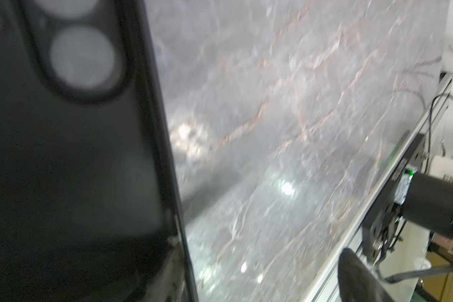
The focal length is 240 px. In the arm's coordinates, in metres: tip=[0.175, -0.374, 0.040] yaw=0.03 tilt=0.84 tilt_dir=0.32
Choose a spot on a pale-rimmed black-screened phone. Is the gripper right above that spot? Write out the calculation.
Pale-rimmed black-screened phone: pixel (47, 244)
Where the gripper would land: (212, 222)
Error right in the image ≈ -0.056 m
Error up in the image ≈ 0.023 m (as if seen from straight overhead; perspective puts the point's pixel below the landing spot)
Image right, in the arm's axes = (cos(yaw), sin(yaw)) = (cos(0.03), sin(0.03)) = (1.000, 0.030)
Image up, in the arm's axes = (-sin(yaw), cos(yaw)) = (-0.030, 1.000)
Move = error right * image right + error up * image up = -0.056 * (1.000, 0.030) + 0.023 * (-0.030, 1.000) = (-0.057, 0.021) m
New position = tip + move = (0.175, -0.374) + (-0.057, 0.021) = (0.118, -0.353) m
Distance to move = sqrt((-0.057)^2 + 0.021^2) = 0.061 m
Lined up (within 0.02 m)? 0.061 >= 0.02, so no
